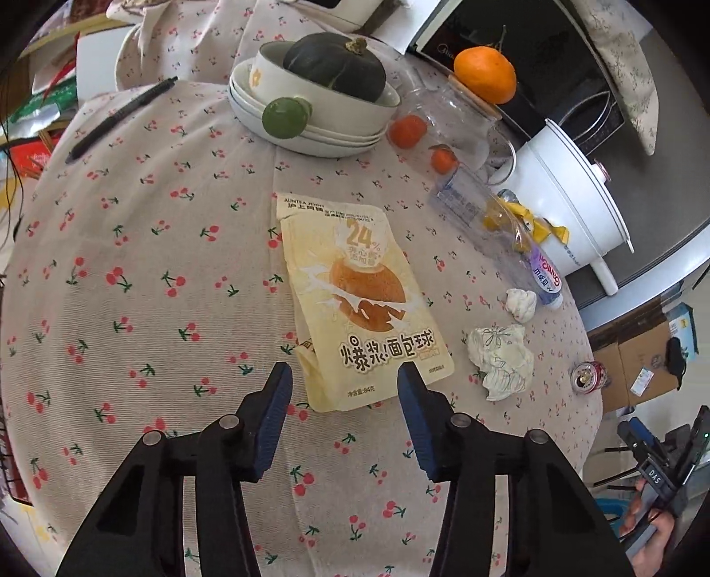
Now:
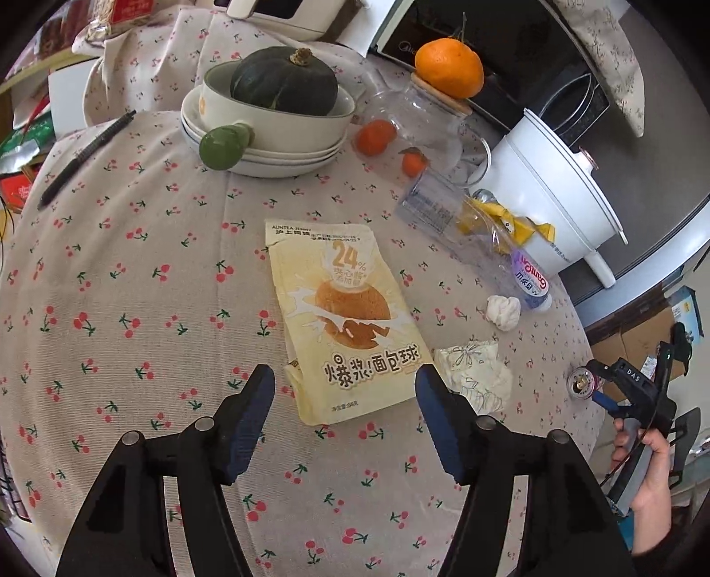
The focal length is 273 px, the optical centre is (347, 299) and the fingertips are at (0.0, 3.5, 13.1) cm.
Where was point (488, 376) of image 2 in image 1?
[515, 356]
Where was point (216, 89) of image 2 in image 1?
[275, 63]
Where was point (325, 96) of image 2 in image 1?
[375, 85]
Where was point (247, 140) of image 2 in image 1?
[308, 114]
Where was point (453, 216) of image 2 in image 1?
[478, 211]
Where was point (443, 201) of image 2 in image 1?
[469, 196]
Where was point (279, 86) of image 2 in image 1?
[338, 69]
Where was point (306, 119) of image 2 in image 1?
[360, 103]
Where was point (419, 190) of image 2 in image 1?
[452, 184]
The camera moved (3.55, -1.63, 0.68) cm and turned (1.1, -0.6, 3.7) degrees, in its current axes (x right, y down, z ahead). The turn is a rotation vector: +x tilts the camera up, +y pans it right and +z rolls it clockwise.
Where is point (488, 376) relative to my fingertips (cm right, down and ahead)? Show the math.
Match in image 1: (515, 356)
Lens distortion: too large to triangulate
Depth ≈ 18.0 cm
Right of the camera ≈ 10.5 cm
Down from the camera ≈ 5.7 cm
Offset = (right, down, depth) - fingertips = (10.5, 5.7, 18.0) - (0.0, 3.5, 13.1) = (10.5, 2.2, 4.9) cm
Would the fingertips close on that exact spot? no
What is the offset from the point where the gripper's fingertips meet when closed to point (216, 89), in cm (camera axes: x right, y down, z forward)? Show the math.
Match in image 1: (275, 63)
Lens distortion: too large to triangulate
Depth ≈ 16.5 cm
Right of the camera ≈ -11.5 cm
Down from the camera ≈ -18.4 cm
Offset = (right, down, depth) - fingertips = (-11.5, -18.4, 16.5) - (0.0, 3.5, 13.1) = (-11.5, -21.9, 3.4) cm
Would the fingertips close on that exact spot? no
